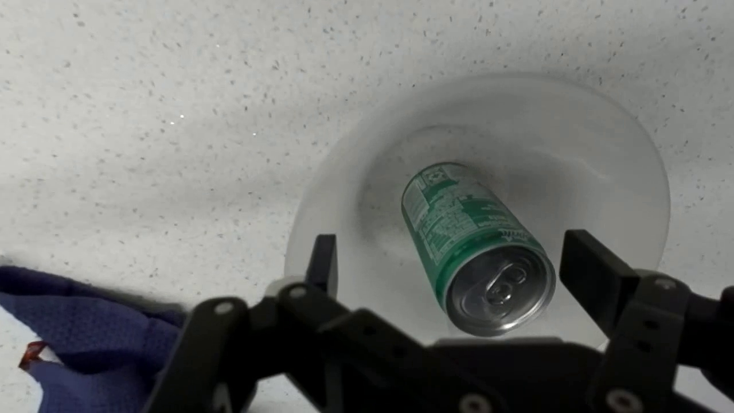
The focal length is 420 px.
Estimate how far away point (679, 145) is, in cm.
30.0
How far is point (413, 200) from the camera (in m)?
0.255
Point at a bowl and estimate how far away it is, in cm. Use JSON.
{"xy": [619, 149], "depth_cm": 29.4}
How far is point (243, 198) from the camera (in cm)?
27.2
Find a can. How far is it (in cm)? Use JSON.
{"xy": [459, 217], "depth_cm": 21.1}
